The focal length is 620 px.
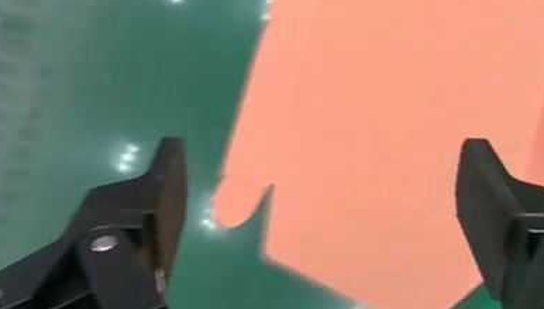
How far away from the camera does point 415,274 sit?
1.028 ft

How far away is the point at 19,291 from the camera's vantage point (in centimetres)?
10.5

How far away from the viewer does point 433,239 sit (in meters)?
0.308

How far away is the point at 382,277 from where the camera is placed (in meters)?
0.326

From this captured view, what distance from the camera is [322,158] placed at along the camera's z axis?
0.363 m

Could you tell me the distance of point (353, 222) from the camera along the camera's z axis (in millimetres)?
341

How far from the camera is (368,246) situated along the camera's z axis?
33.3 cm
